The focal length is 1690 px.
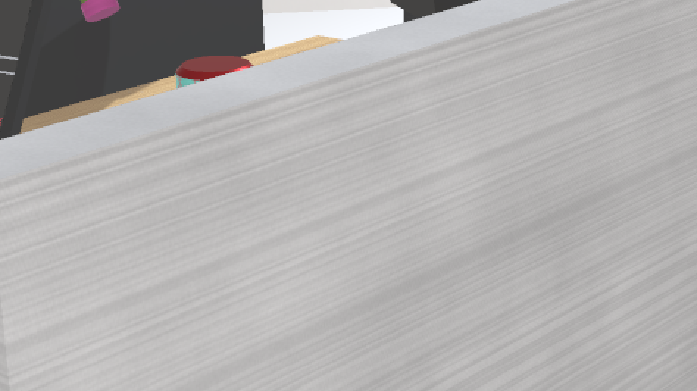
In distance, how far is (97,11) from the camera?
140.5cm

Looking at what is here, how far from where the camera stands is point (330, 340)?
376 millimetres

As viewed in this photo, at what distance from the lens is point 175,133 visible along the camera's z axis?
0.33 meters

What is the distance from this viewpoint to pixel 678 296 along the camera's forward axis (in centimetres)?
49.8

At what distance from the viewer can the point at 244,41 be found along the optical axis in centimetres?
185.0

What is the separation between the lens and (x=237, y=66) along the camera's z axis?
1.12 meters
